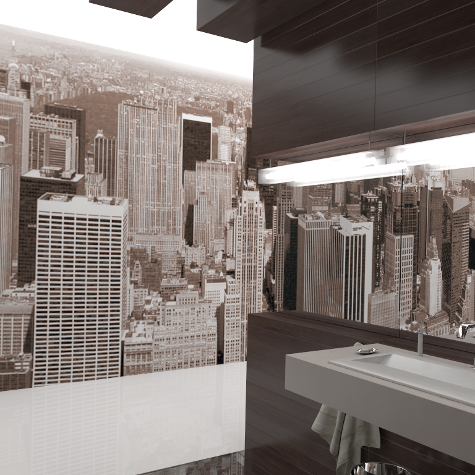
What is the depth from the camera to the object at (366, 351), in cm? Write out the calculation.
Opposite edges: (357, 352), (377, 350)
Actual span parallel to the image plane ~ 7.8 cm
Span in pixels = sqrt((377 - 357)**2 + (352 - 350)**2) = 20 px
Focal length ~ 550 px
Depth = focal length * actual span / span in pixels = 550 * 7.8 / 20 = 214.5 cm
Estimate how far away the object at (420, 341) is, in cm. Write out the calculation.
Opposite edges: (420, 321), (420, 356)
Actual span parallel to the image plane ~ 13.3 cm
Span in pixels = 356 - 321 = 35 px
Depth = focal length * actual span / span in pixels = 550 * 13.3 / 35 = 209.0 cm
